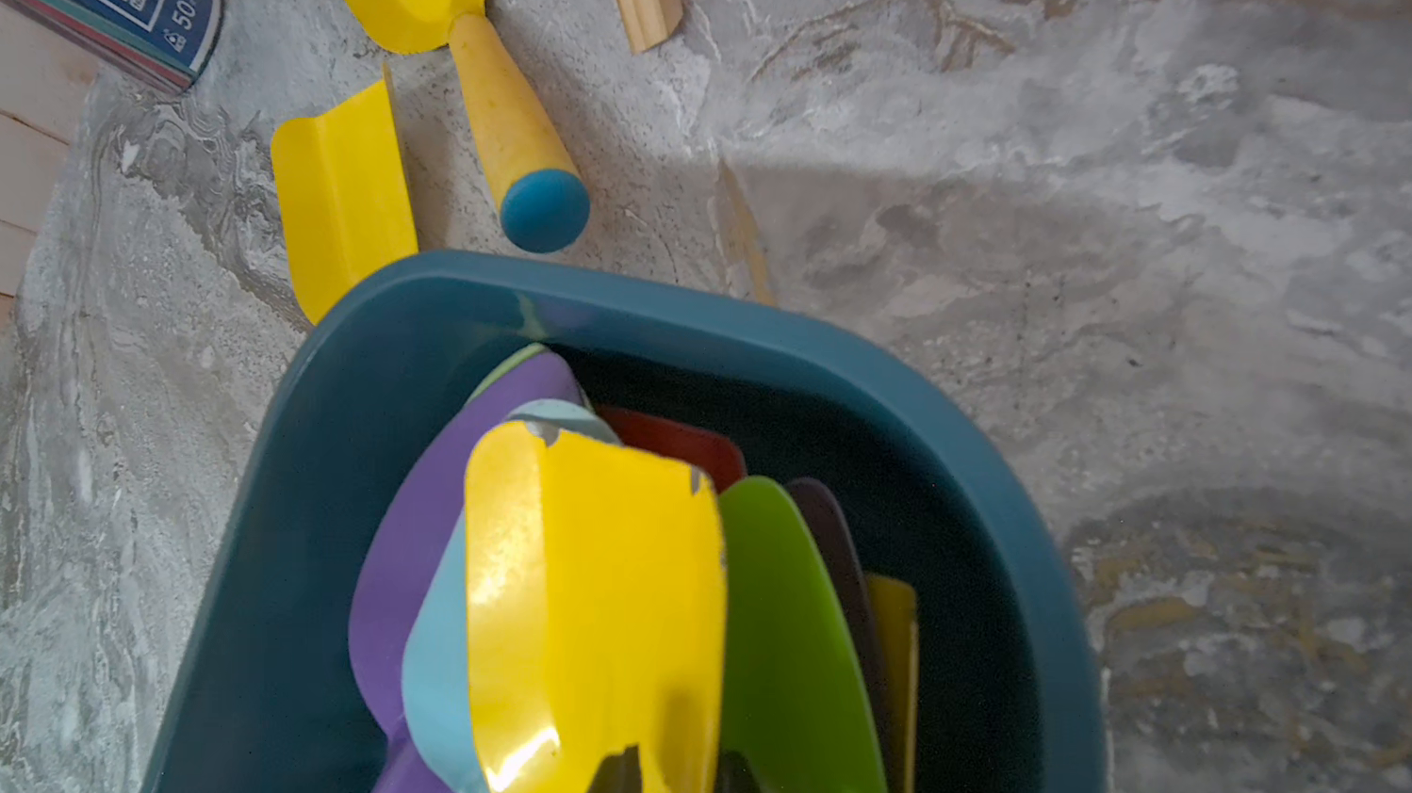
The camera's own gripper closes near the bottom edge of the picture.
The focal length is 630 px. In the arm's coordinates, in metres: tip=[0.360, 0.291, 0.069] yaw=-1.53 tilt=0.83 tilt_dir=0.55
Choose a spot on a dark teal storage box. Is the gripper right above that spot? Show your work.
Dark teal storage box: at (265, 761)
Where the gripper would land: (681, 786)
Error right in the picture ≈ -0.123 m
Error up in the picture ≈ -0.012 m (measured parallel to the ground, though from here the point appears above the landing spot)
Picture right, in the arm's axes = (cos(yaw), sin(yaw)) = (cos(-1.53), sin(-1.53)) = (0.041, -0.999)
Picture up, in the arm's axes = (-sin(yaw), cos(yaw)) = (0.999, 0.041)
Move = error right × picture right + error up × picture up = -0.123 × (0.041, -0.999) + (-0.012) × (0.999, 0.041) = (-0.017, 0.122) m
Goal = tip + move = (0.360, 0.291) + (-0.017, 0.122) = (0.343, 0.413) m
Length of the move = √((-0.017)² + 0.122²) = 0.123 m
Lined up (within 0.02 m)? 0.123 ≥ 0.02, so no
